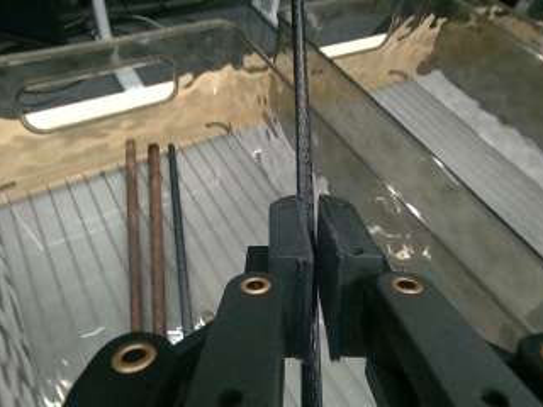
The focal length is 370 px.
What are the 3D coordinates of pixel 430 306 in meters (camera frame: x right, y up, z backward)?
(0.028, -0.018, -0.064)

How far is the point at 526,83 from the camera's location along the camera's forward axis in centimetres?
26.8

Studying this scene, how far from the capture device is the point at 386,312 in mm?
65

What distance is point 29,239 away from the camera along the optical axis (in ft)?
0.637

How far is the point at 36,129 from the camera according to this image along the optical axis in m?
0.196

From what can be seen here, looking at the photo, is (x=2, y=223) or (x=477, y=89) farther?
(x=477, y=89)

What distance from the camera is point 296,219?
9.2 cm

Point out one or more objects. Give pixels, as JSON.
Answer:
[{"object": "thin black chopstick", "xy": [302, 111]}]

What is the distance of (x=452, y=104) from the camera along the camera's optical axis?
31.2 cm

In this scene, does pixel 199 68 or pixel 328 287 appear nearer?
pixel 328 287

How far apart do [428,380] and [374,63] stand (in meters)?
0.306

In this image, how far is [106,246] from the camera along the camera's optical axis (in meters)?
0.197

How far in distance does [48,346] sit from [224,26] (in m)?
0.187

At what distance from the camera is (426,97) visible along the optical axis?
32.0cm

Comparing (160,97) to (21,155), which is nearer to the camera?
(21,155)

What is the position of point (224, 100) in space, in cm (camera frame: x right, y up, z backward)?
(-3.1, 6.9, -24.7)

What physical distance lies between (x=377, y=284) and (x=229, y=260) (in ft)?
0.454

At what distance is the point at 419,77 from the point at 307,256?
0.311 meters
